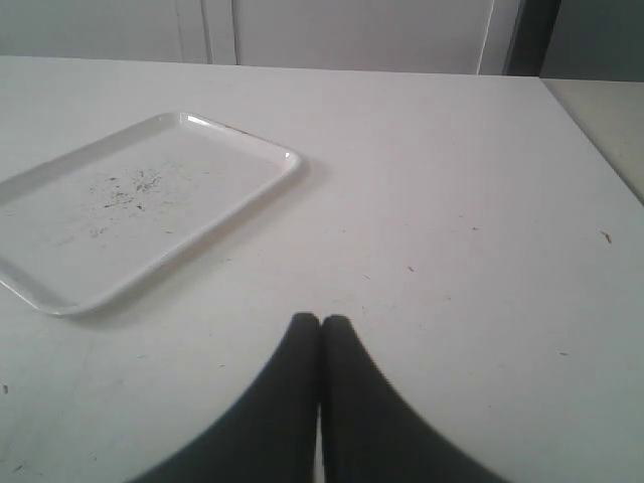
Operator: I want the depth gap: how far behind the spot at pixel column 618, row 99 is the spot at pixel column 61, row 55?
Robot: about 52.1 cm
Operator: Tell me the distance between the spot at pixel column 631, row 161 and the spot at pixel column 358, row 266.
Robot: about 33.8 cm
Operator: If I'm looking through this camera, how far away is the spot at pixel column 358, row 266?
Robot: about 36.9 cm
